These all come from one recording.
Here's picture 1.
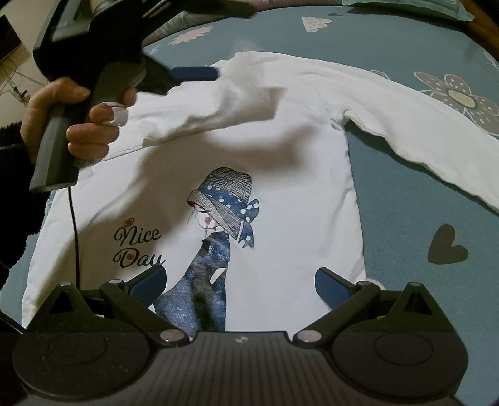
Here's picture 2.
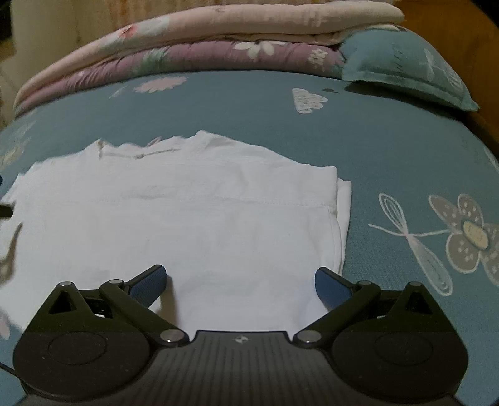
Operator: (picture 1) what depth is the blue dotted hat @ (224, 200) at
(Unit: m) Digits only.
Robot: 0.209
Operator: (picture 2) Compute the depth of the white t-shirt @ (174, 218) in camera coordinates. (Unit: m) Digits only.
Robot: 0.196
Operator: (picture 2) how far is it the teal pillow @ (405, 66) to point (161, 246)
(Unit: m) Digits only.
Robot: 0.652
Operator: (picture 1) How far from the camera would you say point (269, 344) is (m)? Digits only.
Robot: 0.055
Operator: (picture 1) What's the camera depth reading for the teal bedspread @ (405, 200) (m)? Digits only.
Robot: 0.156
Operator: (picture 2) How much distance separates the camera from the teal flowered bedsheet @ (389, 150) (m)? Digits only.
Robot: 0.277
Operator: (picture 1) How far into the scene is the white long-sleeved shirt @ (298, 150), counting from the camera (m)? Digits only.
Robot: 0.208
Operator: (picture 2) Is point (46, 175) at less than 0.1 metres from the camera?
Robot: nope
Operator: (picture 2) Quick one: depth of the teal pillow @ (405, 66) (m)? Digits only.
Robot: 0.381
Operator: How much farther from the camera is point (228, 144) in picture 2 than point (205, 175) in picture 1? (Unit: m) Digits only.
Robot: 0.041
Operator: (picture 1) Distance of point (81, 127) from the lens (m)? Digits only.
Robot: 0.130
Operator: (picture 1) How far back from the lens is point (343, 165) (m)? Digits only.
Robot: 0.184
